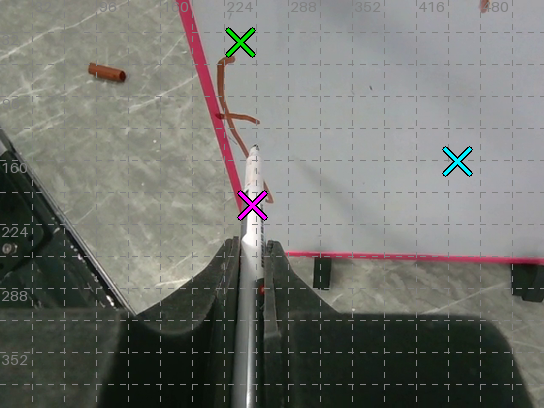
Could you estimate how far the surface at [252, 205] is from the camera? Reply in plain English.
Judging by eye, the surface at [252, 205] is 15.3 cm from the camera.
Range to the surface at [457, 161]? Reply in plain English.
In camera coordinates, the surface at [457, 161] has a depth of 20.5 cm.
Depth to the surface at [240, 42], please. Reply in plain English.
In camera coordinates, the surface at [240, 42] has a depth of 16.7 cm.
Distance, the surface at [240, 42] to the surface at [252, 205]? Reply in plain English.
The real-world distance between the surface at [240, 42] and the surface at [252, 205] is approximately 7.6 cm.
